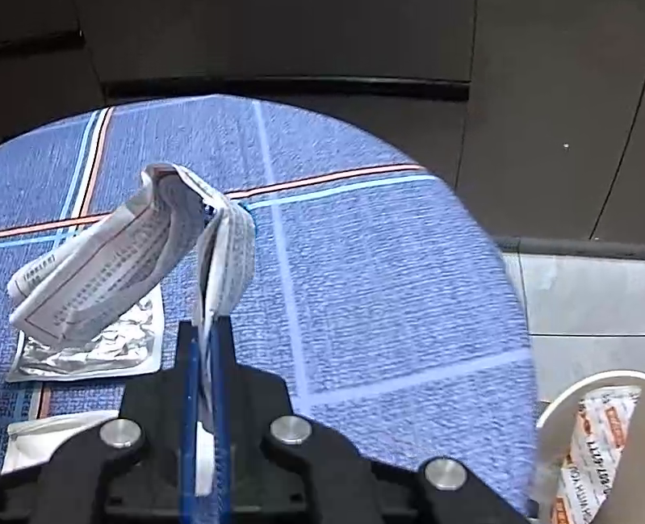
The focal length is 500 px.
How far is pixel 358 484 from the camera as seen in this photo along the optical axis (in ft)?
0.235

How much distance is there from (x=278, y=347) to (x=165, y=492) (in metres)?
0.200

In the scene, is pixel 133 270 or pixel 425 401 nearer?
pixel 133 270

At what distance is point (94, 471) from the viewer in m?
0.066

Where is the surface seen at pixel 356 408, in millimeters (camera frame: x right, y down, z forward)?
(19, 74, 244)

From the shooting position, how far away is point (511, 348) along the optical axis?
0.260 m

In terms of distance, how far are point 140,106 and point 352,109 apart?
17.65 inches

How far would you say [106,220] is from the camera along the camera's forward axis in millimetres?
119

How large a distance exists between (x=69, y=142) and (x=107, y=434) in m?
0.415

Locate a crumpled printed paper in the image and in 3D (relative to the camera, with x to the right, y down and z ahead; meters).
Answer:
(124, 262), at (-0.052, 0.001, 0.124)

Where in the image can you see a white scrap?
(43,439)

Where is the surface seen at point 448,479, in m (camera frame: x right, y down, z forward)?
(0.022, 0.035, 0.074)

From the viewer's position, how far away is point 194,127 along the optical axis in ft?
1.350

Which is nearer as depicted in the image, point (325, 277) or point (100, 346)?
point (100, 346)

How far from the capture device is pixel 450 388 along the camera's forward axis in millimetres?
247

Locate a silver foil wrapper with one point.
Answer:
[92, 354]

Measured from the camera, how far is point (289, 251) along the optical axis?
0.316 metres

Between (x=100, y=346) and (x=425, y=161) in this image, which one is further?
(x=425, y=161)

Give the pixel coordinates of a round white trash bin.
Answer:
(633,488)

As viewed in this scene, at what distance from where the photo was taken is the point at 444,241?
31.3cm

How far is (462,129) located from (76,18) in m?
0.704
